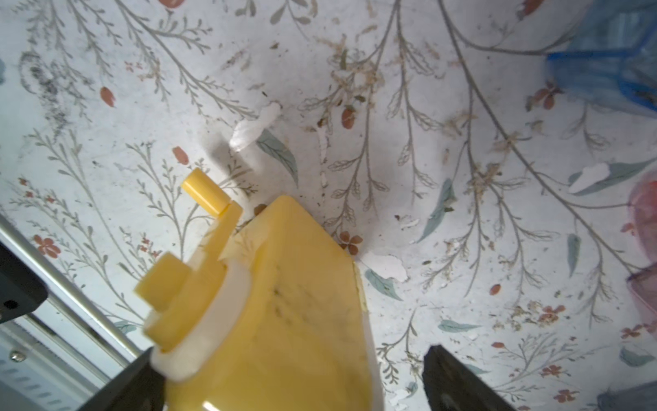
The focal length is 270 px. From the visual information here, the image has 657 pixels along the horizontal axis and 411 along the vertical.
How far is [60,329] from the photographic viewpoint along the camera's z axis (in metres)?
0.17

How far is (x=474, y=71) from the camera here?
0.362 feet

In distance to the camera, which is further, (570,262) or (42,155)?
(570,262)

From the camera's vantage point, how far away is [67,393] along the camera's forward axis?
0.691 ft

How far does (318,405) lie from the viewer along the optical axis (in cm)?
7.8

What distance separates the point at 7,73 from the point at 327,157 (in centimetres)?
13.7

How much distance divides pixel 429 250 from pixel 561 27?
9.9 cm

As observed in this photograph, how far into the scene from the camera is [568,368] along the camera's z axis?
0.677 feet

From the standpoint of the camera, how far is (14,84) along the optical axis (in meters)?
0.10

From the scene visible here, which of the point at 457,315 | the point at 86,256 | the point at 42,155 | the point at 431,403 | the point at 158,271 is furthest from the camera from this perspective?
the point at 457,315

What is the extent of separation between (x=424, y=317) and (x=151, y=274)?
0.16 metres

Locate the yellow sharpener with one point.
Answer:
(300, 288)

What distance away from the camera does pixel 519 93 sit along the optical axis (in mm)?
115

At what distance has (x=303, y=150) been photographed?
0.12 metres

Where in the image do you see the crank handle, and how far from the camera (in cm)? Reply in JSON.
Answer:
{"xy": [204, 194], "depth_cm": 10.5}

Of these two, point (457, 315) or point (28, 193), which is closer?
point (28, 193)

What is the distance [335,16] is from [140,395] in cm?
13.0

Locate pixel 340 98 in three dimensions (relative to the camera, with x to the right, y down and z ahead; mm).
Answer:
(4, -41, 112)

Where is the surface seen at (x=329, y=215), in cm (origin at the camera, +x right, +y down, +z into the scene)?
(-0.1, 0.5, 13.9)
